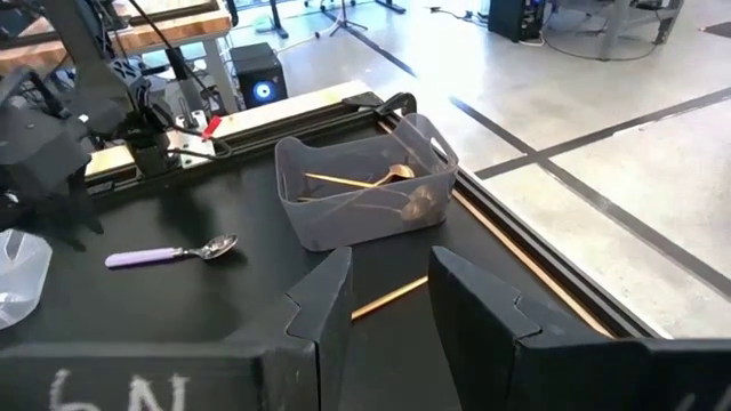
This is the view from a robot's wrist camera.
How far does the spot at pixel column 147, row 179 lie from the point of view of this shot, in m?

It's about 0.546 meters away.

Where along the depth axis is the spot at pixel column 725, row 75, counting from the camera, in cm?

Depth: 228.2 centimeters.

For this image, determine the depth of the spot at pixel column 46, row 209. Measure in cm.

Depth: 30.1 centimeters.

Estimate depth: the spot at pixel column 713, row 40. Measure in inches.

The depth is 105.5 inches.

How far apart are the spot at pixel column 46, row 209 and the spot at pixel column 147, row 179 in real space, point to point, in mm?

That's roughly 255 millimeters.

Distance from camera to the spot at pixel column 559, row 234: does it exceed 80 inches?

no

